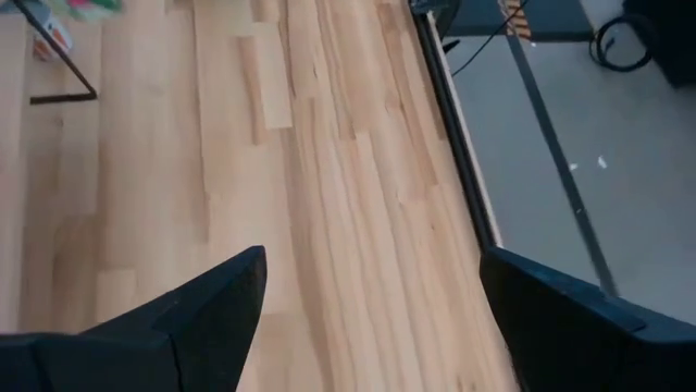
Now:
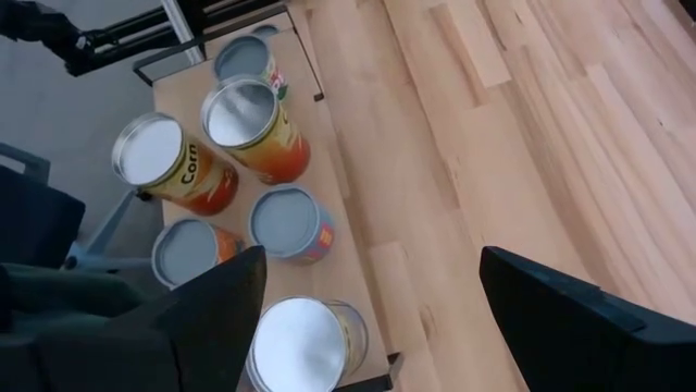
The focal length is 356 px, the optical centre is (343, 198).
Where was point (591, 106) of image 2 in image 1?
[350, 167]
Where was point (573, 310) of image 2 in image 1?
on the gripper
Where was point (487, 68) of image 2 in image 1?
[274, 111]
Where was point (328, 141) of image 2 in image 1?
[88, 148]
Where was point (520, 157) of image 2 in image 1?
[278, 203]
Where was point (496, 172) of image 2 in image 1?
[252, 214]
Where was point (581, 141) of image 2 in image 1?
[334, 197]
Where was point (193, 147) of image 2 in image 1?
out of view
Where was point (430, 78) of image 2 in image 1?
[217, 108]
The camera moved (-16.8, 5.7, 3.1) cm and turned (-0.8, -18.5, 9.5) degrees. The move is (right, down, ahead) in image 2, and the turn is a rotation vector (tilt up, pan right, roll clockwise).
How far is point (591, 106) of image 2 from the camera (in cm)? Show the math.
Same point in image 1: (350, 167)
Lens distortion: small
Corrected for the turn = (350, 167) rotated by (0.8, 18.5, -9.5) degrees = (463, 149)
Parallax in x = 463 - 591 = -128 px
Pixels from centre = 463 - 343 = 120 px
Depth = (focal length · move right - pixels from centre · move ahead) / parallax = (356 · (-16.8) - 120 · 3.1) / (-128) = (-5980.8 - 372) / (-128) = -6352.8 / (-128) = 49.6 cm
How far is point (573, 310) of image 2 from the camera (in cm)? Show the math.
Same point in image 1: it moves with the camera, so can't triangulate
Estimated depth ≈ 7.0 cm
